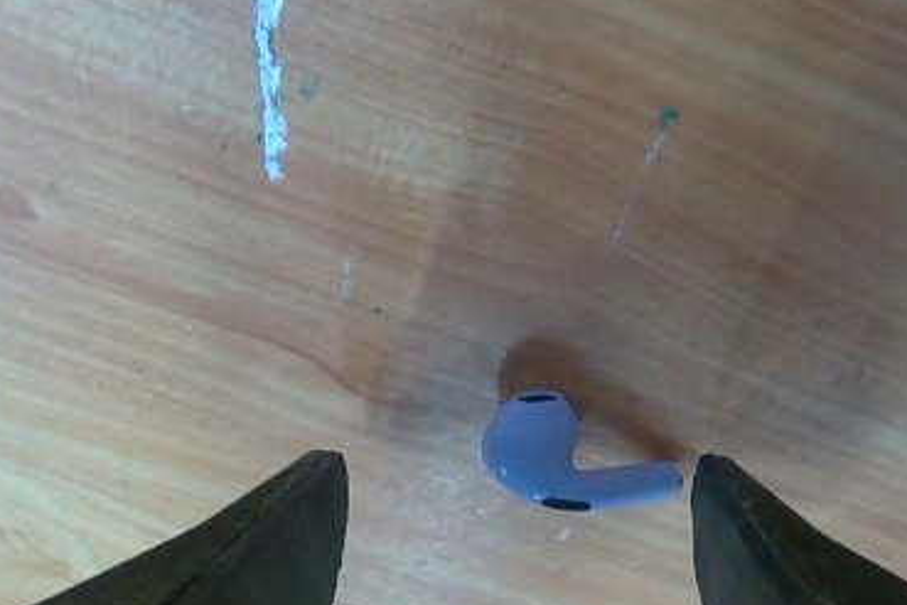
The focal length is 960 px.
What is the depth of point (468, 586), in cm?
18.6
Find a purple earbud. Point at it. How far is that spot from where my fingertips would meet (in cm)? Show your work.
Where the fingertips would meet: pixel (516, 481), depth: about 14.9 cm
Purple earbud: pixel (529, 441), depth: about 14.5 cm
Ahead = object depth - fingertip depth = 14.5 - 14.9 = -0.4 cm
Right of the fingertips: about 0.2 cm
Down from the fingertips: about -0.6 cm
Distance = sqrt(ahead^2 + right^2 + down^2) = sqrt((-0.4)^2 + 0.2^2 + (-0.6)^2) = 0.7 cm
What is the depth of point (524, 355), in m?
0.148
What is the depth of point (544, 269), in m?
0.137
